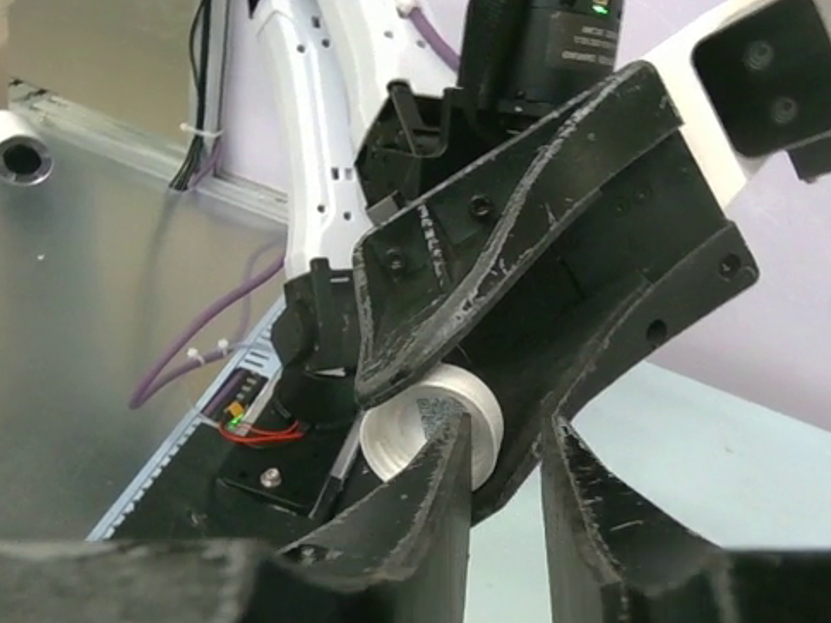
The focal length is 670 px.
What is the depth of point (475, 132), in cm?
28.4
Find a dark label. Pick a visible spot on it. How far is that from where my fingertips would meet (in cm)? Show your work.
Where the fingertips would meet: at (506, 429), depth ≈ 14.9 cm
Dark label: at (581, 45), depth ≈ 25.5 cm
Forward = object depth - fingertip depth = 25.5 - 14.9 = 10.6 cm
Right of the fingertips ≈ 2.8 cm
Down from the fingertips ≈ -13.5 cm
Straight-line distance = sqrt(forward^2 + right^2 + down^2) = sqrt(10.6^2 + 2.8^2 + (-13.5)^2) = 17.4 cm
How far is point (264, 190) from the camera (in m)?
0.787
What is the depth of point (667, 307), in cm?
19.8
